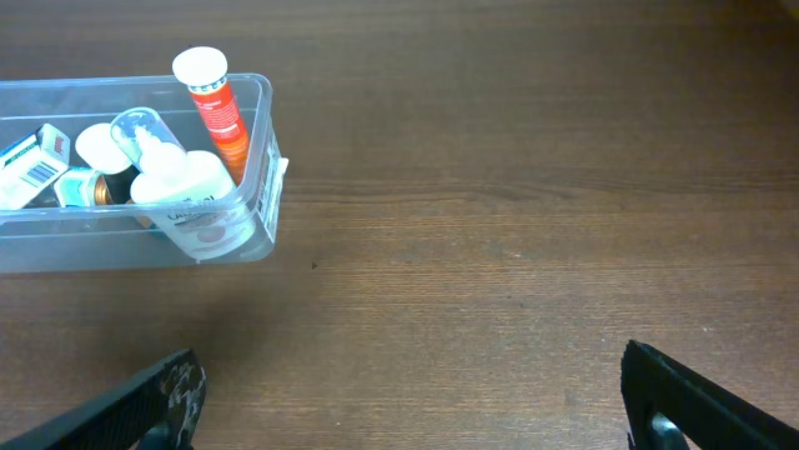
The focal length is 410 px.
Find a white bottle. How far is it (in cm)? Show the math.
Position in the image: (184, 176)
Edges: (115, 119), (240, 245)
Apparent size = sqrt((240 - 115)^2 + (245 - 119)^2) = 177 px
Physical size ≈ 11.8 cm
Distance = focal length * physical size / apparent size = 410 * 11.8 / 177 = 27.3 cm
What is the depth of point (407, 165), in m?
0.405
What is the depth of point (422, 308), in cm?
32.7
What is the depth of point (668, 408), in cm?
7.5
